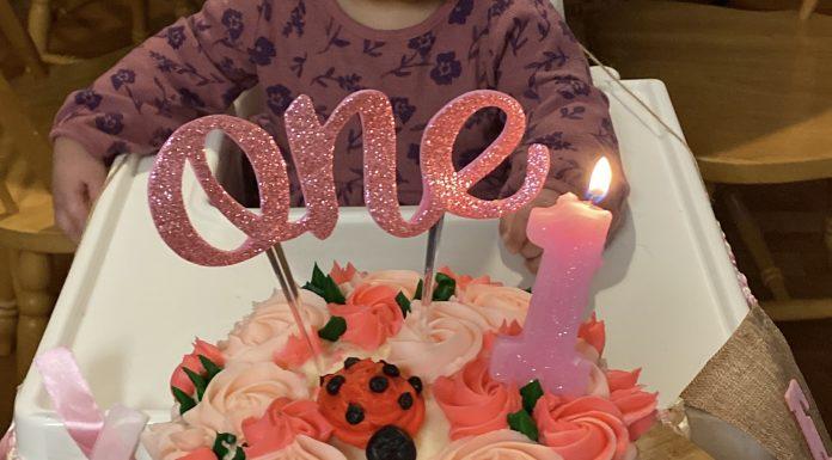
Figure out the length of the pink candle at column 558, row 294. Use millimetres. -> Roughly 82 mm.
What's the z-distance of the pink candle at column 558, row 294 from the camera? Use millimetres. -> That's 521 mm.
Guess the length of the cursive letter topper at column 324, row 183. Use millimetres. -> I make the cursive letter topper at column 324, row 183 about 142 mm.
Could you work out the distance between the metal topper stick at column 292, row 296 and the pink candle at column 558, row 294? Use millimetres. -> Best guess: 107 mm.
